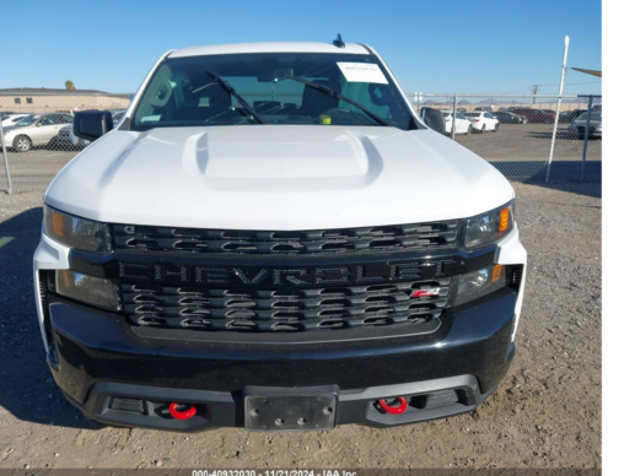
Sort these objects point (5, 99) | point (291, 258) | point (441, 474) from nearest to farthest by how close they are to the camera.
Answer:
point (291, 258) < point (441, 474) < point (5, 99)

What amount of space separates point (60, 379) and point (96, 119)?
1.90 meters

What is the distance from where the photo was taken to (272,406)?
185 cm

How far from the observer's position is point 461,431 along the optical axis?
2.66 metres

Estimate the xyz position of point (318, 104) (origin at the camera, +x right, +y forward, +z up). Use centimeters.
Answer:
(1, 315, 84)

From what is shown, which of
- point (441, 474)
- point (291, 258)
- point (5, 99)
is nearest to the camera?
point (291, 258)

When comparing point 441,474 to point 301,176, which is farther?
point 441,474

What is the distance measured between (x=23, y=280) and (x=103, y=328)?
10.6 feet

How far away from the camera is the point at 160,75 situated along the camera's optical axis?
3.35 meters

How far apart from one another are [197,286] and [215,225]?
9.8 inches

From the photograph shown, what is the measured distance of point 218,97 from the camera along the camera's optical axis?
10.2ft

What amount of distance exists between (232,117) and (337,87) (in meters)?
0.77

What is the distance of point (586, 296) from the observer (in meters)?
4.42

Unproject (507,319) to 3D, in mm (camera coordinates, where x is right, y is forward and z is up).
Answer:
(759, 2054, -327)

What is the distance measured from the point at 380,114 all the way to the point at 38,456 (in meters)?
2.68

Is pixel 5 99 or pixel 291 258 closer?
pixel 291 258

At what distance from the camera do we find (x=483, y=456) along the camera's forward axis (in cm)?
248

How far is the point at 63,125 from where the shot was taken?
17.9m

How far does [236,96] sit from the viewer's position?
3.08m

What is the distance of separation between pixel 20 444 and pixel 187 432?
1146 millimetres

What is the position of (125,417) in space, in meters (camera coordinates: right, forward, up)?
(-0.76, 1.92, -0.71)

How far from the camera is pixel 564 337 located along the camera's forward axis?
12.1 ft
